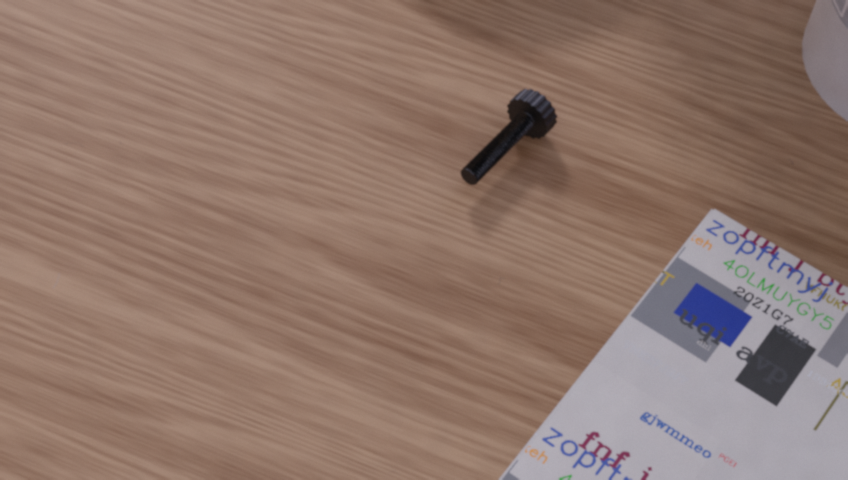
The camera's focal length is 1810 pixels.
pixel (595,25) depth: 0.744 metres
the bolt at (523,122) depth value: 0.694 metres
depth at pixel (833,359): 0.640 metres
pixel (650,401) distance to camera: 0.623 metres
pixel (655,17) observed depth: 0.749 metres
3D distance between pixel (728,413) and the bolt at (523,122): 0.143 metres
